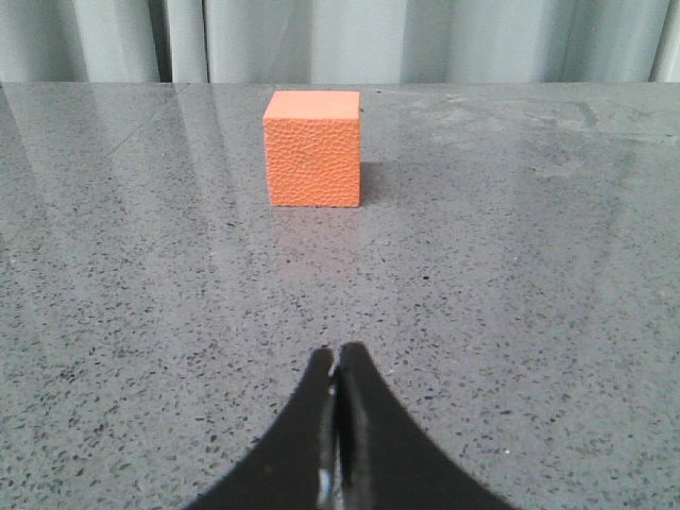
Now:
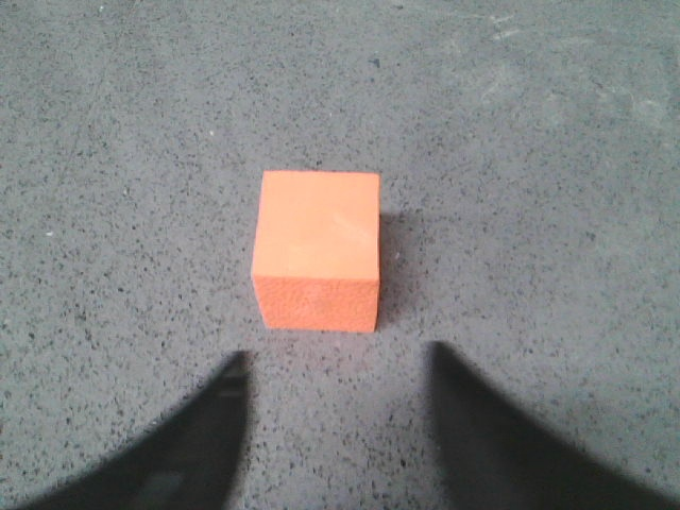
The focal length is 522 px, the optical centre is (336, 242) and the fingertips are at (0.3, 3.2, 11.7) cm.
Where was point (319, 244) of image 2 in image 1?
[315, 108]
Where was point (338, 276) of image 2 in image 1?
[328, 117]
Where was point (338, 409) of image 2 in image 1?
[327, 238]
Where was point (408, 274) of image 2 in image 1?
[387, 185]
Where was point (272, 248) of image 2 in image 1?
[280, 108]
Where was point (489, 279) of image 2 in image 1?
[452, 186]
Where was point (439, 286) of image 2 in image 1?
[412, 189]
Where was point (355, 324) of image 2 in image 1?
[343, 192]
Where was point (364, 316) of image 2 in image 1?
[350, 176]
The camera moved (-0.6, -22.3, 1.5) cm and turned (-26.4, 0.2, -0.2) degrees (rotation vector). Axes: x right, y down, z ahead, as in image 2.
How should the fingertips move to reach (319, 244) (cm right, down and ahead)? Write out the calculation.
Same point in image 1: (315, 108)
Lens distortion: small
Without the rotation = (315, 108) rotated by (26.4, -0.2, 0.2) degrees = (308, -209)
Shift in y = -209 - 244 = -453 px
Pixels from centre = -209 - 242 = -451 px
Depth = (focal length * move down - pixels from centre * move ahead) / shift = (522 * (-22.3) - (-451) * 1.5) / (-453) = (-11640.6 - (-676.5)) / (-453) = -10964.1 / (-453) = 24.2 cm
Right of the camera = (x - centre x) * depth / focal length = (319 - 336) * 24.2 / 522 = -0.8 cm
Down from the camera = (y - centre y) * depth / focal length = (244 - 242) * 24.2 / 522 = 0.1 cm
From the fingertips = (right, down, depth) - fingertips = (-0.8, 0.1, 24.2) - (0.3, 3.2, 11.7) = (-1.1, -3.1, 12.5) cm
Would closing now pinch that exact spot? no
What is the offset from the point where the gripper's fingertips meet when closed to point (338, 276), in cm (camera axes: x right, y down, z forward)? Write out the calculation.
Same point in image 1: (328, 117)
Lens distortion: small
Without the rotation = (328, 117) rotated by (26.4, -0.2, 0.2) degrees = (325, -194)
Shift in y = -194 - 276 = -470 px
Pixels from centre = -194 - 242 = -436 px
Depth = (focal length * move down - pixels from centre * move ahead) / shift = (522 * (-22.3) - (-436) * 1.5) / (-470) = (-11640.6 - (-654)) / (-470) = -10986.6 / (-470) = 23.4 cm
Right of the camera = (x - centre x) * depth / focal length = (338 - 336) * 23.4 / 522 = 0.1 cm
Down from the camera = (y - centre y) * depth / focal length = (276 - 242) * 23.4 / 522 = 1.5 cm
From the fingertips = (right, down, depth) - fingertips = (0.1, 1.5, 23.4) - (0.3, 3.2, 11.7) = (-0.2, -1.7, 11.7) cm
Would closing now pinch that exact spot? no
